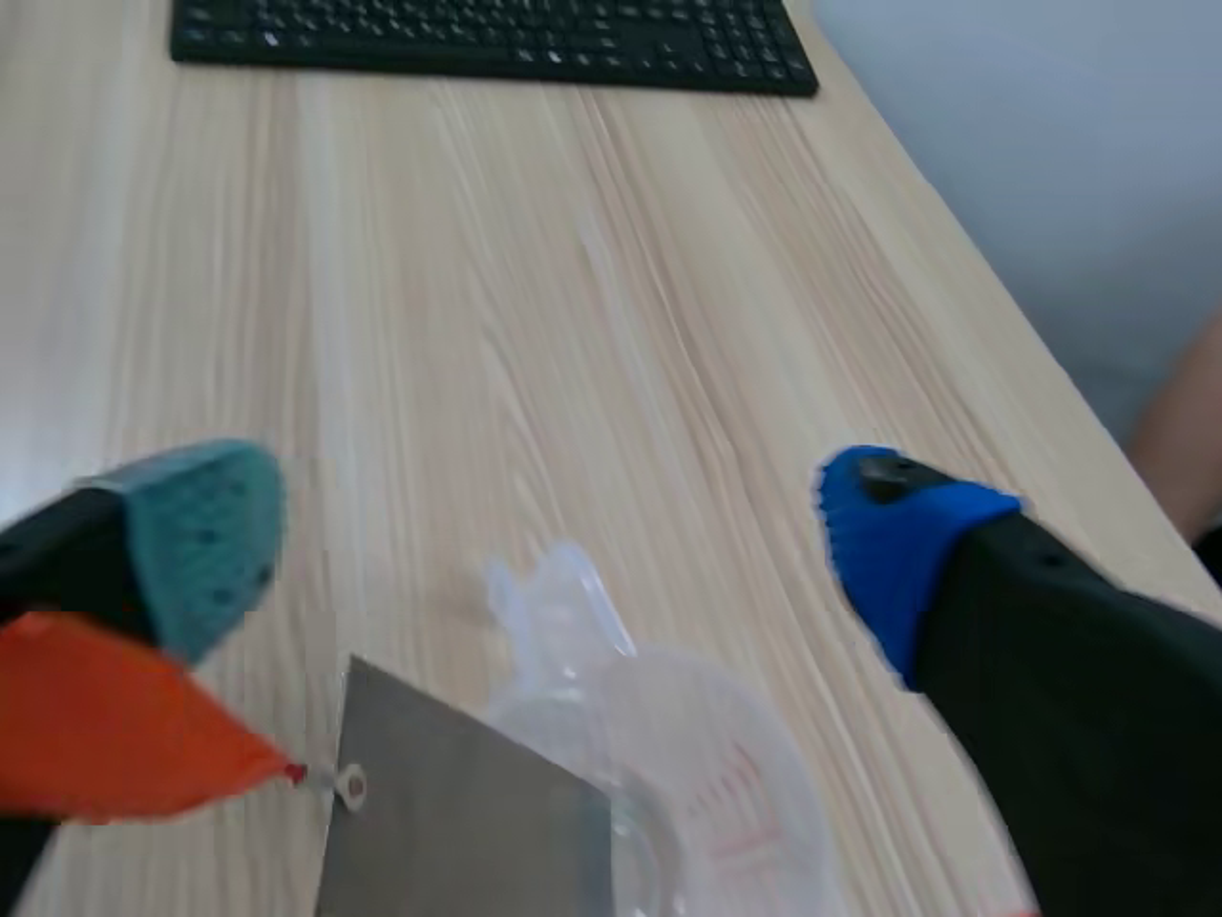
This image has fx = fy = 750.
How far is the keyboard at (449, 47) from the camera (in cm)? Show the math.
Physical span ≈ 41.0 cm
Endpoints: (170, 47), (800, 47)
Span in pixels = 800 − 170 = 630 px
Depth = focal length × physical span / span in pixels = 750 × 41.0 / 630 = 48.8 cm
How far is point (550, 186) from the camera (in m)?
0.427
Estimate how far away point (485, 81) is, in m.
0.471
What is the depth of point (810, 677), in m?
0.293
